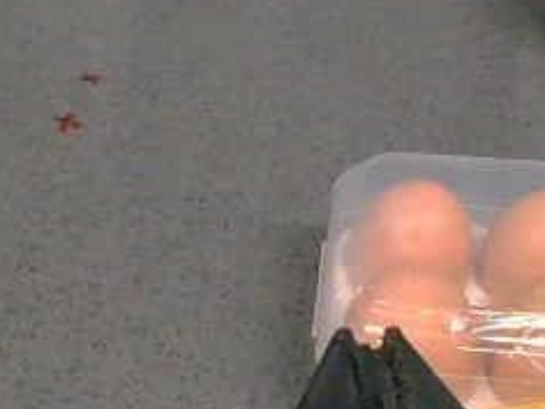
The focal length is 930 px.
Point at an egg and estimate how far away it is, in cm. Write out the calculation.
Location: (414, 229)
Opposite edges: (353, 234), (471, 231)
Span in the image = sqrt((471 - 353)**2 + (234 - 231)**2) = 118 px
True span ~ 4.0 cm
Distance from the camera = focal length * true span / span in the image = 930 * 4.0 / 118 = 31.5 cm
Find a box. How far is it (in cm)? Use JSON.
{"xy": [506, 269], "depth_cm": 30.1}
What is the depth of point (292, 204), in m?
0.399
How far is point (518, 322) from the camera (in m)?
0.261
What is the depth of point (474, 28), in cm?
57.1
